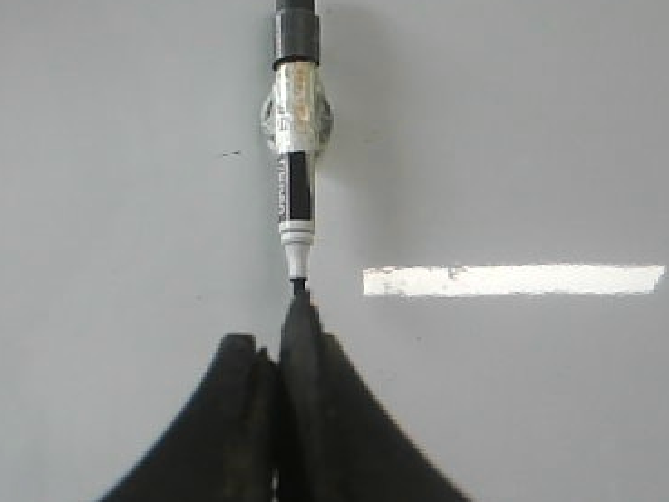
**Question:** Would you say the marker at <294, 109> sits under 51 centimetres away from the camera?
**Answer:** yes

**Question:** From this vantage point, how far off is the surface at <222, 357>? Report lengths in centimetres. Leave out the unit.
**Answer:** 11.5

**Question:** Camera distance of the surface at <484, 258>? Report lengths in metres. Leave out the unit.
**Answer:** 0.373

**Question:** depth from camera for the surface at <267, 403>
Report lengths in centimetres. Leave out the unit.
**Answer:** 11.1

